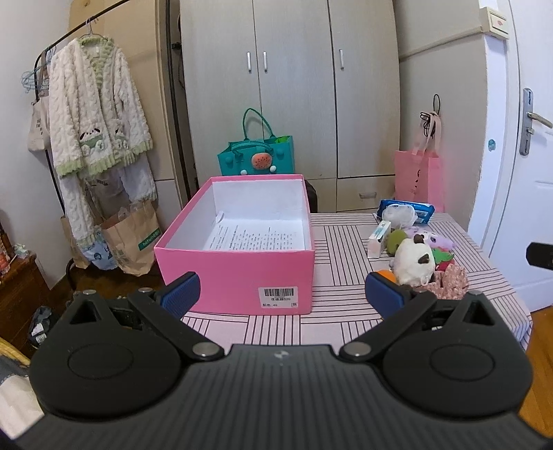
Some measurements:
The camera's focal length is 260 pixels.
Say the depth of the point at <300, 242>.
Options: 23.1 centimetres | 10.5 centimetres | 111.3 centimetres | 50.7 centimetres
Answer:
50.7 centimetres
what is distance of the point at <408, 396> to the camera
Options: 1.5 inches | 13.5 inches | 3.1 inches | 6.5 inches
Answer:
1.5 inches
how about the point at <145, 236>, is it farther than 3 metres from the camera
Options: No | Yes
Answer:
No
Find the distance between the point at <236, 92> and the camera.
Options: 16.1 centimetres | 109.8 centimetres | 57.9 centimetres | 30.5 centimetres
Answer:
109.8 centimetres
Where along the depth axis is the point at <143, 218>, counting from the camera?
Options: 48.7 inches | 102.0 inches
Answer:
48.7 inches
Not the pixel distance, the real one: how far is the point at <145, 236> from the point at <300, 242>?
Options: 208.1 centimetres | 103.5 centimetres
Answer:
103.5 centimetres
